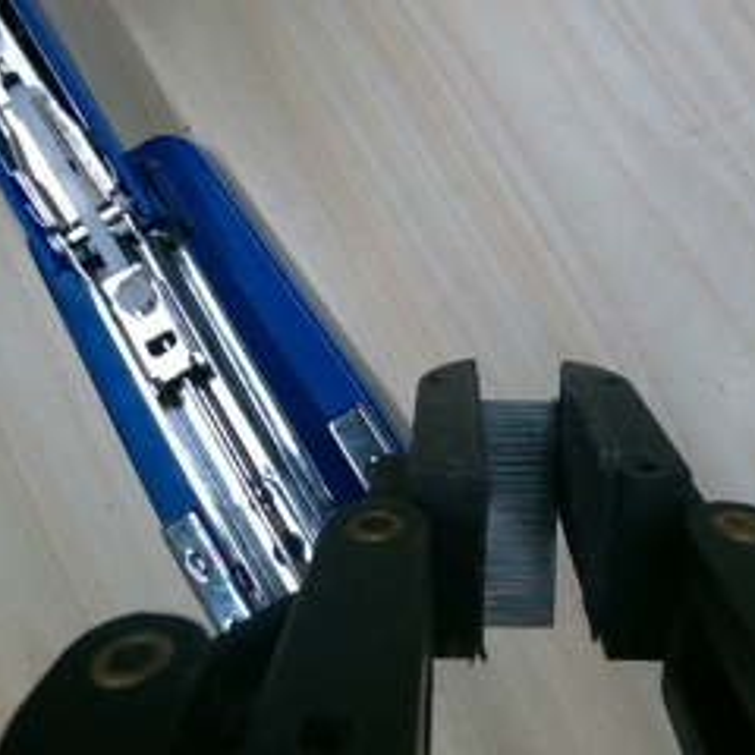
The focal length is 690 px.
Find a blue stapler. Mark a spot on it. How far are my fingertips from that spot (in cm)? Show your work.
Where the fingertips would meet: pixel (512, 417), depth ≈ 11.2 cm
Blue stapler: pixel (253, 429), depth ≈ 14.9 cm
Forward = object depth − fingertip depth = 14.9 − 11.2 = 3.7 cm
Right of the fingertips ≈ -5.4 cm
Down from the fingertips ≈ 0.5 cm
Straight-line distance = √(forward² + right² + down²) = √(3.7² + (-5.4)² + 0.5²) = 6.6 cm
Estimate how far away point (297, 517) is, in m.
0.147
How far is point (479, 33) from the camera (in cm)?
17.9
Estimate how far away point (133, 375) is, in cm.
15.1
